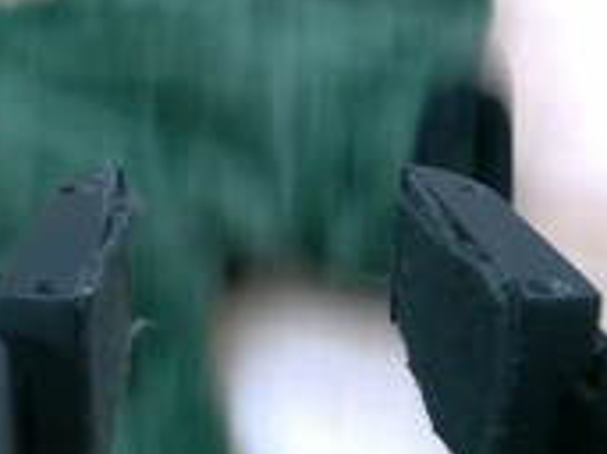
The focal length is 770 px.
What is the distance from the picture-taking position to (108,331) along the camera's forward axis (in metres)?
0.080

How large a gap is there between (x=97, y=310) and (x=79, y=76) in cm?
13.8

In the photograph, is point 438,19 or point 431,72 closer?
point 431,72

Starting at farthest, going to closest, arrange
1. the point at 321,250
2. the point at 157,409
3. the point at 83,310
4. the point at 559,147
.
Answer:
the point at 559,147 → the point at 321,250 → the point at 157,409 → the point at 83,310

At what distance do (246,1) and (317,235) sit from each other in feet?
0.241

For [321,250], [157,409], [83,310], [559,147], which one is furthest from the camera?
[559,147]

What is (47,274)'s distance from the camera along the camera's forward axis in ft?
0.239

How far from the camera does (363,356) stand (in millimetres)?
174

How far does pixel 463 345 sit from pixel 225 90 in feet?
0.399

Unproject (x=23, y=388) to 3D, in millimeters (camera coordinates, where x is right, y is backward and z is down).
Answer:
(-26, -70, 15)

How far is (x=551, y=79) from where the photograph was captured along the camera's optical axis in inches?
8.56

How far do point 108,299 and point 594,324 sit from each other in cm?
4.6

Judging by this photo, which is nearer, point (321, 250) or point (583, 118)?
point (321, 250)

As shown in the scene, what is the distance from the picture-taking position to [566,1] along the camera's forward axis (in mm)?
235

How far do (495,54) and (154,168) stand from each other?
10.6cm

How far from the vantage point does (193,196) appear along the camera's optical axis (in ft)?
0.587

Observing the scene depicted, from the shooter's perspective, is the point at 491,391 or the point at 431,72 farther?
the point at 431,72

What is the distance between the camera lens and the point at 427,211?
0.304 ft

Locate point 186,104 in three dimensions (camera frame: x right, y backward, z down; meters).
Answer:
(-0.029, -0.190, -0.031)

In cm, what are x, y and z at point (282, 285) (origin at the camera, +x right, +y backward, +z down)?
(-0.6, -18.7, 1.4)

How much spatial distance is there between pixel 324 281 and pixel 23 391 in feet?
0.392

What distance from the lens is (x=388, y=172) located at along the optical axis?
177mm

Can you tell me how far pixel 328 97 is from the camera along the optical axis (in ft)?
0.610
